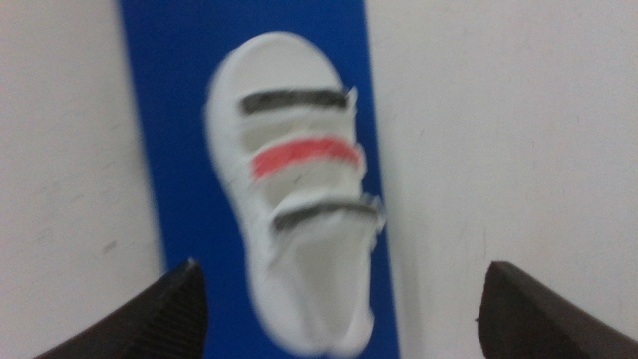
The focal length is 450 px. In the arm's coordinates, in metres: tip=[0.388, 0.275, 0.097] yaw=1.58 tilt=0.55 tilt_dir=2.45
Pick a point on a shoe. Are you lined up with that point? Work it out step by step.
Shoe: pixel (299, 219)
Spot straight below the gripper: (283, 276)
Error right in the picture ≈ 0.004 m
Error up in the picture ≈ 0.021 m
Picture right, in the arm's axes = (cos(yaw), sin(yaw)) = (cos(1.58), sin(1.58)) = (-0.009, 1.000)
Picture up, in the arm's axes = (-sin(yaw), cos(yaw)) = (-1.000, -0.009)
Move = error right * picture right + error up * picture up = 0.004 * (-0.009, 1.000) + 0.021 * (-1.000, -0.009) = (-0.021, 0.004) m
Goal = tip + move = (0.388, 0.275) + (-0.021, 0.004) = (0.367, 0.279) m
Distance to move = sqrt((-0.021)^2 + 0.004^2) = 0.021 m
Lined up (within 0.02 m)? 0.021 >= 0.02, so no
